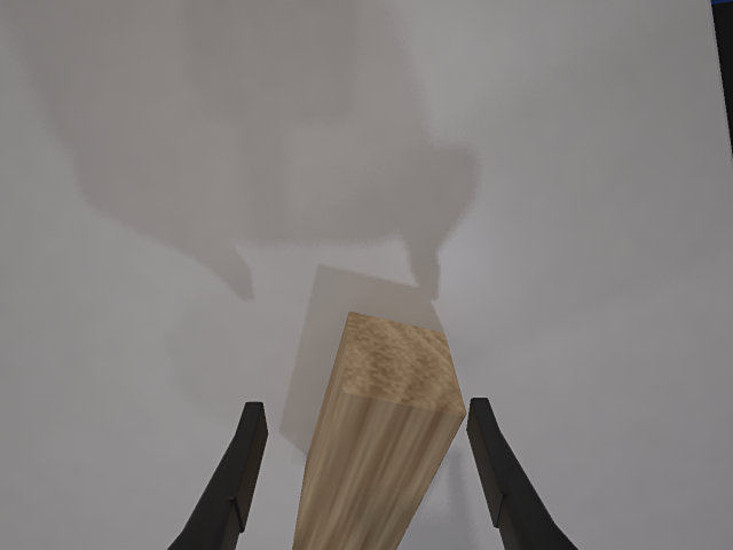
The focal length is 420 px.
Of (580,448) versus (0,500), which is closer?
(580,448)

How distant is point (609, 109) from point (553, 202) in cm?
3.3

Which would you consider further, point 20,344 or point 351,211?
point 20,344

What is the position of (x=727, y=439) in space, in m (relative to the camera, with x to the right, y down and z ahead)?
(0.176, 0.080, 0.203)

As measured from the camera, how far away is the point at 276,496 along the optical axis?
8.92 inches

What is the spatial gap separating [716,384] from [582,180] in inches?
4.86

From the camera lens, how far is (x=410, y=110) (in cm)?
13.5

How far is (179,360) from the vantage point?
0.184 metres

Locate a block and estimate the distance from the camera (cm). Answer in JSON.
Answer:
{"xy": [378, 435], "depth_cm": 13.9}

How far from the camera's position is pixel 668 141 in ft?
0.455

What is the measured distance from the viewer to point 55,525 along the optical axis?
0.240m

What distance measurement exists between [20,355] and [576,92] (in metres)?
0.243

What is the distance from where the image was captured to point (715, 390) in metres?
0.189

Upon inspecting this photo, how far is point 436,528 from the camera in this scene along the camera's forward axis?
0.783 ft

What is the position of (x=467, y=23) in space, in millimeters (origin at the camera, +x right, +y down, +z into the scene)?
(30, -75, 124)

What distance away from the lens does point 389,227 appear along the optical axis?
6.06 inches

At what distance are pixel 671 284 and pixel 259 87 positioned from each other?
6.67 inches

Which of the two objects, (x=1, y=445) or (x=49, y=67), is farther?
(x=1, y=445)
